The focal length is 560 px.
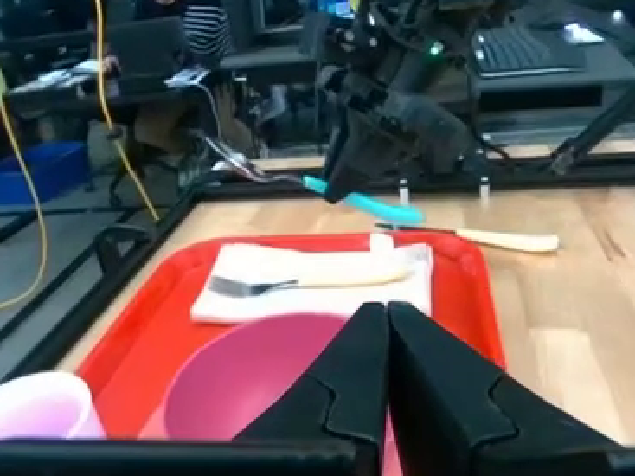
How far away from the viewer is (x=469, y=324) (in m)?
0.503

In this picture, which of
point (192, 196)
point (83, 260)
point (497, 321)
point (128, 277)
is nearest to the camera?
point (497, 321)

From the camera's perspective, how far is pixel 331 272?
588mm

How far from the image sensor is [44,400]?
0.358m

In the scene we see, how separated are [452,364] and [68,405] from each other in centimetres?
34.1

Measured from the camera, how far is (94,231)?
3.069m

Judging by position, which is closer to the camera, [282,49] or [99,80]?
[282,49]

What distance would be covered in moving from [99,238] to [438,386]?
2.354 ft

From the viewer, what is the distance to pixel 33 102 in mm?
2222

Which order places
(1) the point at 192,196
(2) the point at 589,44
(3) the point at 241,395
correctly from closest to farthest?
(3) the point at 241,395
(1) the point at 192,196
(2) the point at 589,44

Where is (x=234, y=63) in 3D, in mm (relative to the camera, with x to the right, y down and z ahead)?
(-173, -363, 1160)

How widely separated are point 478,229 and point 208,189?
415mm

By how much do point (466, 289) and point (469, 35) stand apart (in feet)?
0.824

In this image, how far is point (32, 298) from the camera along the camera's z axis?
2.483 meters

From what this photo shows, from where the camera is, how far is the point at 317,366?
77mm

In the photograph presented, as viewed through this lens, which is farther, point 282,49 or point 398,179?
point 282,49

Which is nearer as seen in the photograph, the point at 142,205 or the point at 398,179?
the point at 398,179

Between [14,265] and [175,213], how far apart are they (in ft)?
7.916

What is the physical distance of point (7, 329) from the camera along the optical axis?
2.260m

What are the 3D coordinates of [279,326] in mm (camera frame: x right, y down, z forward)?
(-27, 63, 403)

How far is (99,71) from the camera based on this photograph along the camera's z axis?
2184 millimetres

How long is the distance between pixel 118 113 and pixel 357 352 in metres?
2.222

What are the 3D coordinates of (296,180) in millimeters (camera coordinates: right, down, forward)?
(-32, -87, 855)
